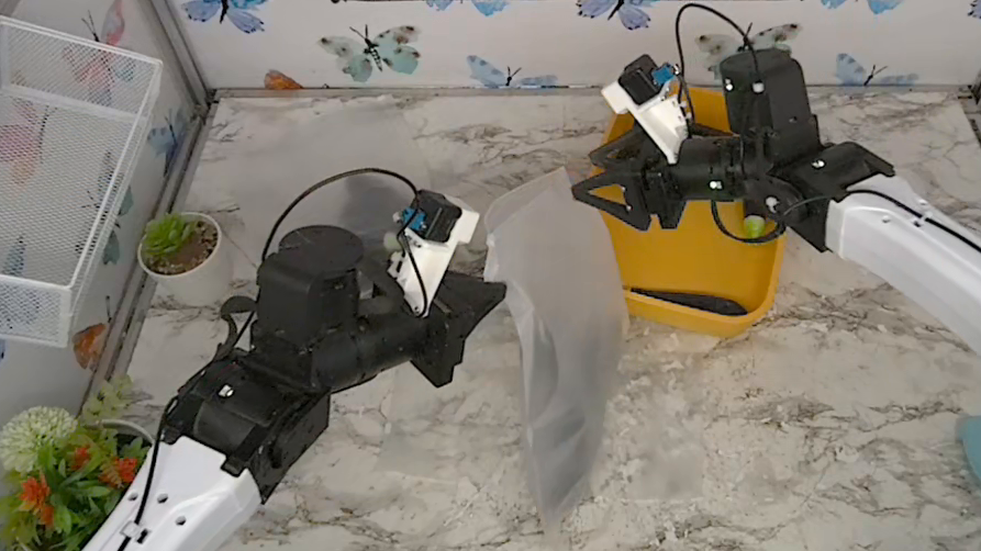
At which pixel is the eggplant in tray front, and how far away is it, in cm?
(709, 304), 96.1 cm
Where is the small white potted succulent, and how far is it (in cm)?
(175, 251), 94.7 cm
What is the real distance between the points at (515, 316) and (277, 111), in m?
0.65
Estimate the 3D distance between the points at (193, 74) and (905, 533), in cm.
108.9
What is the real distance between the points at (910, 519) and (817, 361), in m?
0.18
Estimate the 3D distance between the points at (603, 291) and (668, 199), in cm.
20.0
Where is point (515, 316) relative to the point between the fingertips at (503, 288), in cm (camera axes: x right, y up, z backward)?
1.1, -2.5, -0.1
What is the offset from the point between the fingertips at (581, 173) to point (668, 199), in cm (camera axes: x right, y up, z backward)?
7.5, -2.2, 7.4
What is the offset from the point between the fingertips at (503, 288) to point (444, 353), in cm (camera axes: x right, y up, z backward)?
-4.0, -3.7, 9.6
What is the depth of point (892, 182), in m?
0.62
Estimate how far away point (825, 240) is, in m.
0.64
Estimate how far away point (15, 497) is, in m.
0.68
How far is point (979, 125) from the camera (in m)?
1.23
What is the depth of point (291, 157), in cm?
118.2
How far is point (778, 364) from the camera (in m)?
0.96
